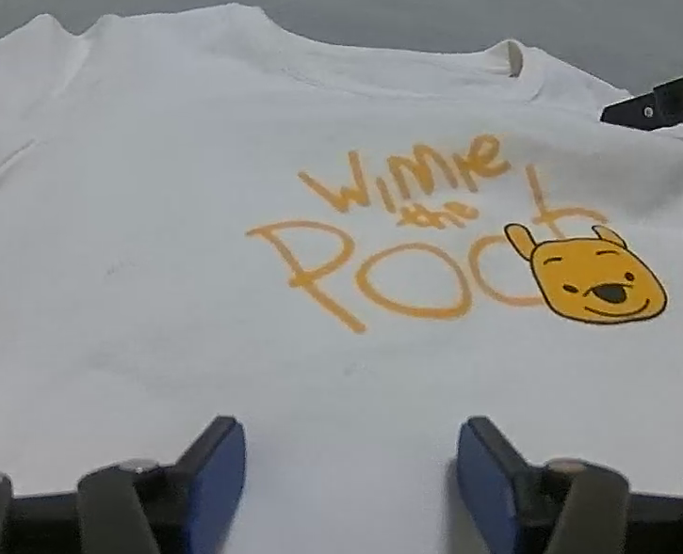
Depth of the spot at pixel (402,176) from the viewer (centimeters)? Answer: 26.0 centimeters
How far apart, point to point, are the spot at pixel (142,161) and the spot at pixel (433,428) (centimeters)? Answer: 14.2 centimeters
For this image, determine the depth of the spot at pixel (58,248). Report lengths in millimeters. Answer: 206 millimeters
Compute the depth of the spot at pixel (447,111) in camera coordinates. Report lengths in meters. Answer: 0.287 meters
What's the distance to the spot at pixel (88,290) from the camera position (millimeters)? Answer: 195 millimeters
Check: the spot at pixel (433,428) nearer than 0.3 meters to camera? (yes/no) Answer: Yes
